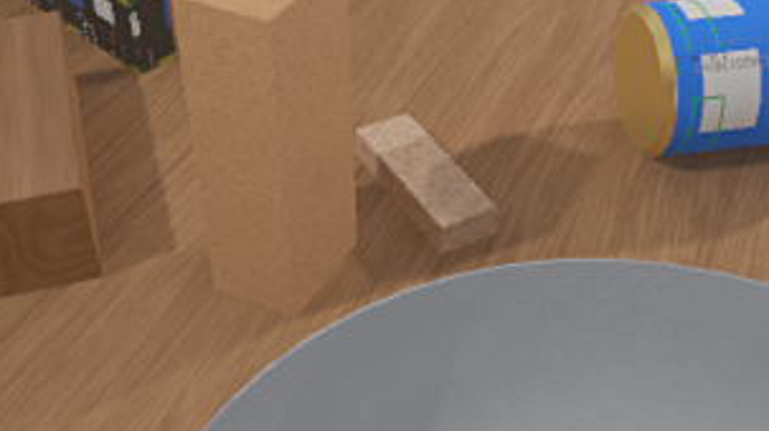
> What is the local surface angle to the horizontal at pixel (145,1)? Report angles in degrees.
90
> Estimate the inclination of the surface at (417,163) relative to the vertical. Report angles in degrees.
90
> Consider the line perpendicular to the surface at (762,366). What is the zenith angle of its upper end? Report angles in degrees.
72
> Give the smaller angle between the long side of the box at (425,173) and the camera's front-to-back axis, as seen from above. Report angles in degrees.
27
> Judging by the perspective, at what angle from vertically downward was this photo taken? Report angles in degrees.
49
